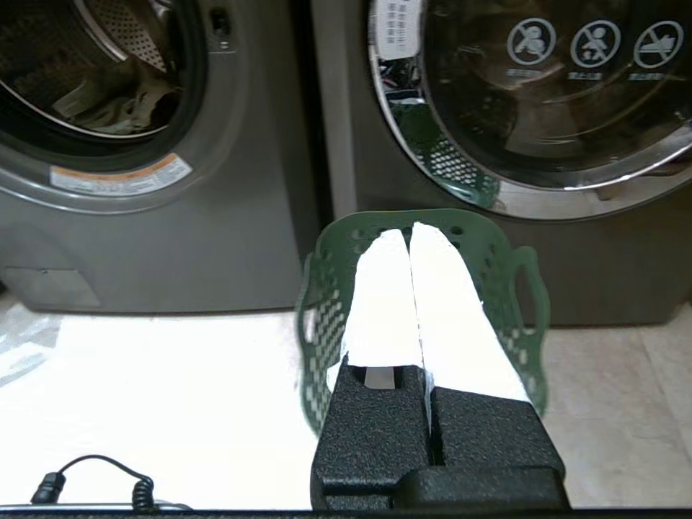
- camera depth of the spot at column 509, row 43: 54.4cm.
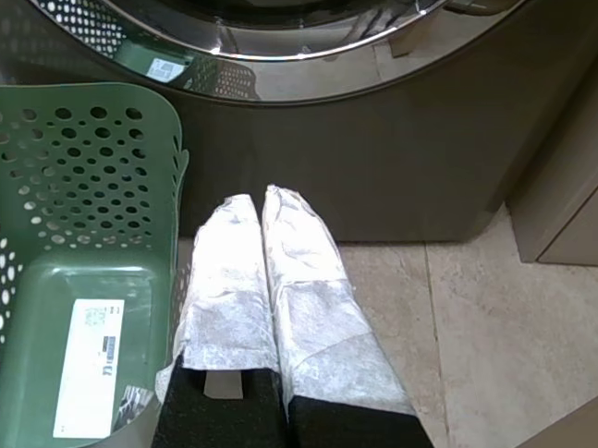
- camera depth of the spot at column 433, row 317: 83.8cm.
